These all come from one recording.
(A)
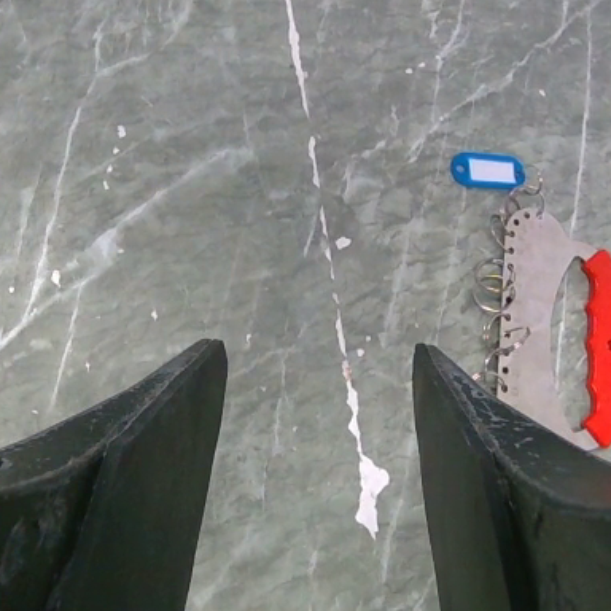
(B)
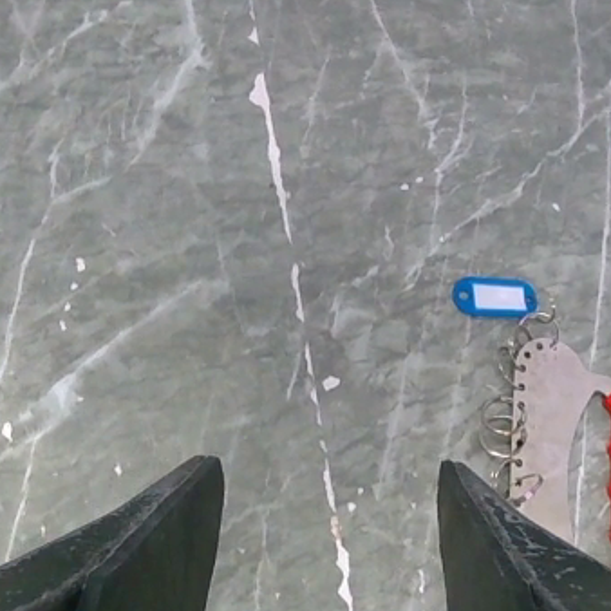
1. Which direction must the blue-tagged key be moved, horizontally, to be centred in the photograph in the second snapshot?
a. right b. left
b
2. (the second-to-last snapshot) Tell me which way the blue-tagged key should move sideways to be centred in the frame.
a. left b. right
a
